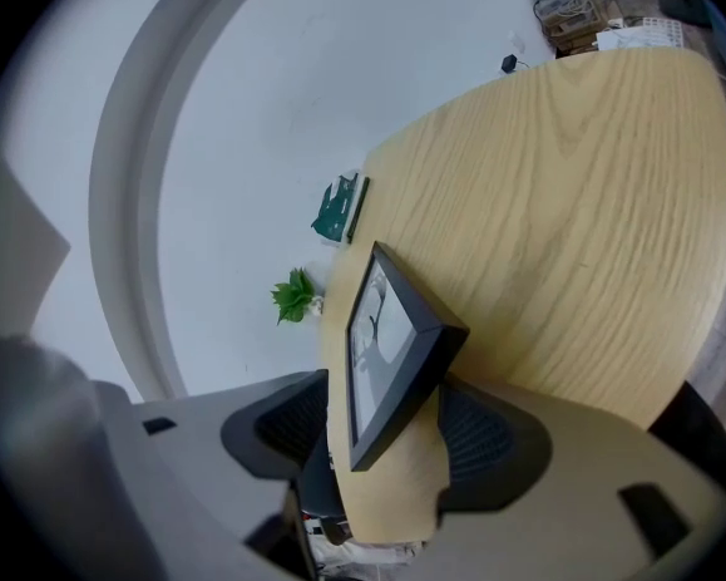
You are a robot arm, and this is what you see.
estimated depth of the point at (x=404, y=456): 13.7cm
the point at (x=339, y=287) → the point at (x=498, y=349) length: 40.2cm
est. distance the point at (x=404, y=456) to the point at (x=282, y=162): 63.5cm
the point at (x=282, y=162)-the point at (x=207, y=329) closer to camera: the point at (x=282, y=162)
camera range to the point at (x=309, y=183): 48.2cm
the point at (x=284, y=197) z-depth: 48.6cm
